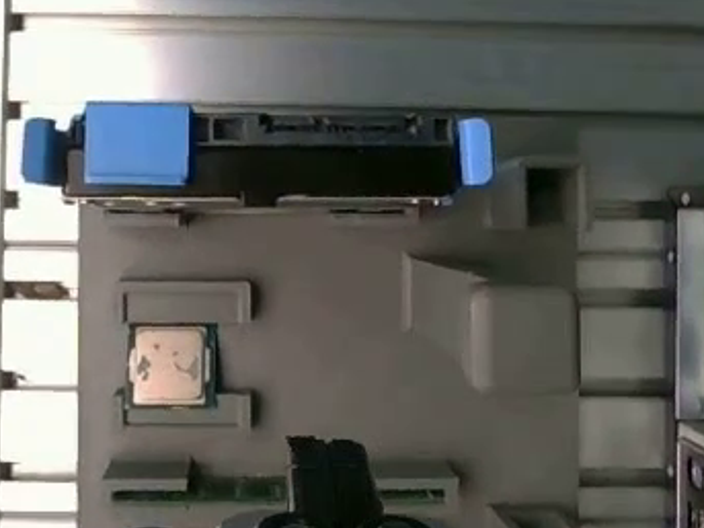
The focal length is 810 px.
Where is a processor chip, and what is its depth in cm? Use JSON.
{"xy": [169, 356], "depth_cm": 34.4}
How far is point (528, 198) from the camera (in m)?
0.349
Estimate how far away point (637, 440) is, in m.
0.360
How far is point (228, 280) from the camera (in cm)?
35.0
